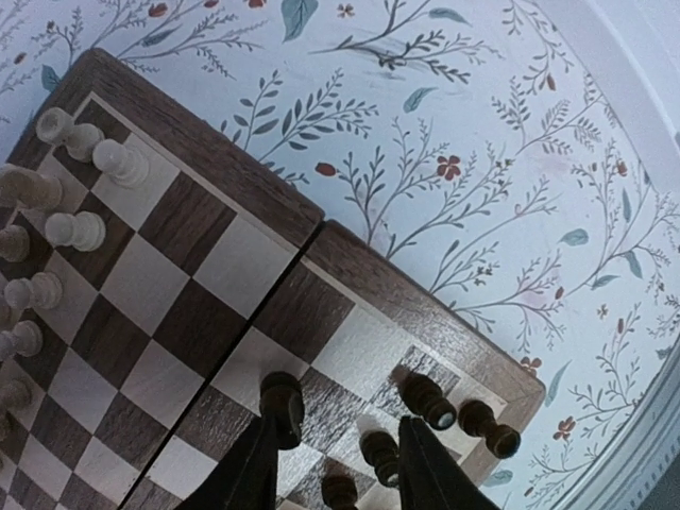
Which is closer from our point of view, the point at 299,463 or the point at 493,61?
the point at 299,463

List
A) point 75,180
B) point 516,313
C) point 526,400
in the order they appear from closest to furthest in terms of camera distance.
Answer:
1. point 75,180
2. point 526,400
3. point 516,313

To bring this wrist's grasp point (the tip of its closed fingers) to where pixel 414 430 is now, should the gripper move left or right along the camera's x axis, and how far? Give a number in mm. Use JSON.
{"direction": "right", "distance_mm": 20}

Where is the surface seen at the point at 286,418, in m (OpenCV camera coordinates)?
(-0.016, 0.052, 0.104)

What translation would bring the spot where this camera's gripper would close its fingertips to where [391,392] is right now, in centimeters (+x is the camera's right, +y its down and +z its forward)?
(2.2, 0.8, 4.9)

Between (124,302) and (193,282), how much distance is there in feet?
0.104

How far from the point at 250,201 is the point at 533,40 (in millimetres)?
205

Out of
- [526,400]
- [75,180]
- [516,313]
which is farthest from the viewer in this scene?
[516,313]

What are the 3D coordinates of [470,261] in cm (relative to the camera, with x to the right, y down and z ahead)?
(6.7, 0.6, 17.5)

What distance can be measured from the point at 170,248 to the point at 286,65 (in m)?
0.104

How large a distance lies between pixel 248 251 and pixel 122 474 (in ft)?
0.403

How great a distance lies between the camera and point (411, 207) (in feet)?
0.562

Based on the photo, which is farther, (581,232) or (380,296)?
(581,232)

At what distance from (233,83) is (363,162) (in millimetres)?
75

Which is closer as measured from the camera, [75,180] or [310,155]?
[75,180]

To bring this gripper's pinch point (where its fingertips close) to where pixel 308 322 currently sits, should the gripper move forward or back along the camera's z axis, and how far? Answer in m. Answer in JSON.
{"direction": "forward", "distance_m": 0.045}

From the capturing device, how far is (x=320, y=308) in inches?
5.47

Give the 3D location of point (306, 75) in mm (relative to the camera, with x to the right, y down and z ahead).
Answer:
(-15, -86, 165)

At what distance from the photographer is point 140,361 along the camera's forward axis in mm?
129

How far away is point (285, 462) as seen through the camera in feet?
0.448

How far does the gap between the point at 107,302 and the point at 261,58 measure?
0.440 ft

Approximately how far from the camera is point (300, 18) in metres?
0.165

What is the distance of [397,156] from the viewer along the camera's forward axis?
17.1 centimetres

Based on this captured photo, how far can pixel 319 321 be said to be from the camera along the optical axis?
0.456 ft

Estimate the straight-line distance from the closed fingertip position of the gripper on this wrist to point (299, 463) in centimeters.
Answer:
6.2

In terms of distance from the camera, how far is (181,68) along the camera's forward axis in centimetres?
15.6

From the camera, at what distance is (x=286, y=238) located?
0.450 feet
